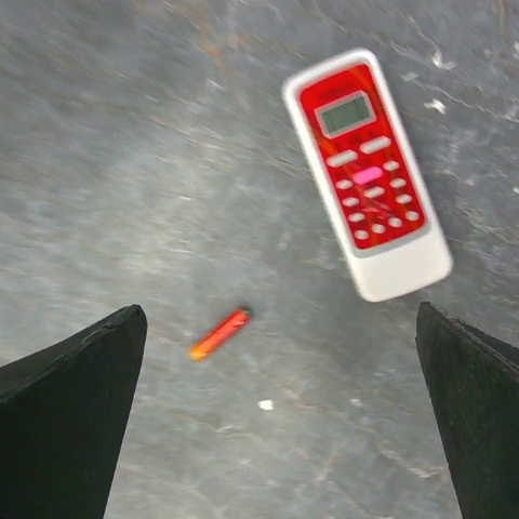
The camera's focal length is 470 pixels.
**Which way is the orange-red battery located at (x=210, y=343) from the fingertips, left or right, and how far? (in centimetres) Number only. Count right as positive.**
-4

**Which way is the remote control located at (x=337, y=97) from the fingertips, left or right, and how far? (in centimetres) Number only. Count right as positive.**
3

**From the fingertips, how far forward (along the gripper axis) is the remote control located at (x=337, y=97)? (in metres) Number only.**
0.15

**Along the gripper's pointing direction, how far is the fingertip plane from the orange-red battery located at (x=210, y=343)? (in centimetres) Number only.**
6

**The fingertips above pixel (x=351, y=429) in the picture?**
yes

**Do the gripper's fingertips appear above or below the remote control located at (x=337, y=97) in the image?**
below

